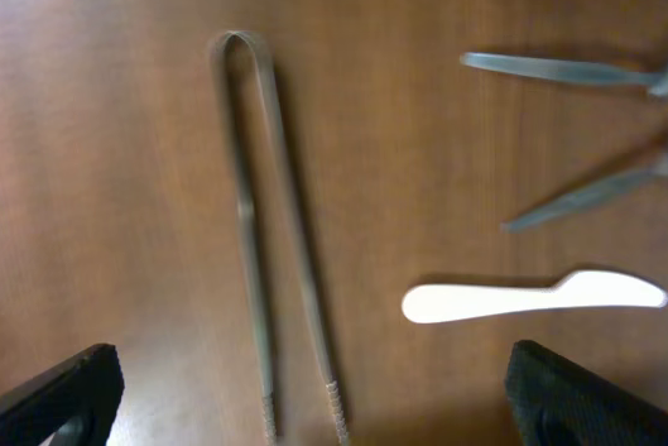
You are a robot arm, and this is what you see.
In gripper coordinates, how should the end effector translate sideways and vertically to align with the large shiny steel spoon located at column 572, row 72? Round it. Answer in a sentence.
The sideways and vertical offset from the gripper's axis to the large shiny steel spoon located at column 572, row 72 is 14 cm to the right and 5 cm up.

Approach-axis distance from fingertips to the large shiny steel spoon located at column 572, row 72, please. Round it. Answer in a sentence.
Along the gripper's pointing direction, the large shiny steel spoon located at column 572, row 72 lies ahead of the fingertips by 16 cm.

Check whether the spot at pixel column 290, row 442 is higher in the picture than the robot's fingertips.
No.

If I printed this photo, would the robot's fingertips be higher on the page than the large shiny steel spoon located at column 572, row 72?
No.

